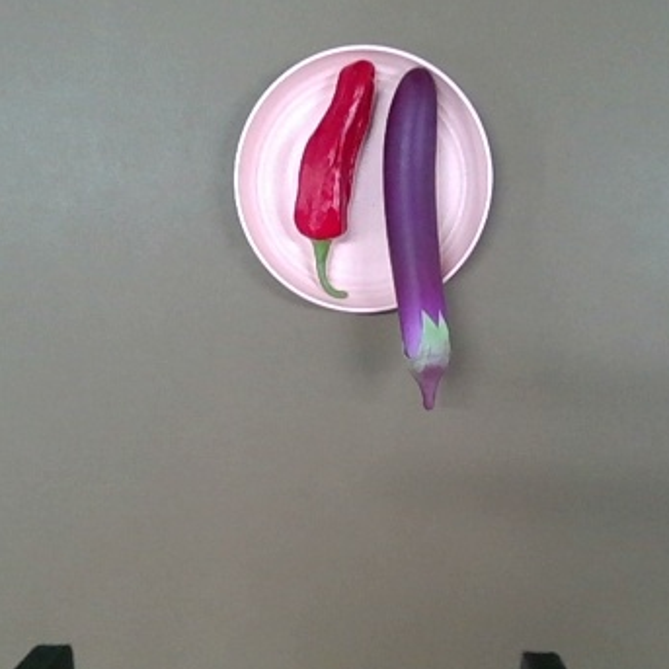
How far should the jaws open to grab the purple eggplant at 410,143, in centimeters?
3.6 cm.
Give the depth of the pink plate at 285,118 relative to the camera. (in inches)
22.8 in.
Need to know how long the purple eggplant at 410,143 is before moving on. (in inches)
9.7 in.
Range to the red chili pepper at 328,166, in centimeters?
56.6 cm.
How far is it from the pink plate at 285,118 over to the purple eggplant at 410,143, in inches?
4.0 in.
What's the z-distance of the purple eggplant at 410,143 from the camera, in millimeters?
553 mm.
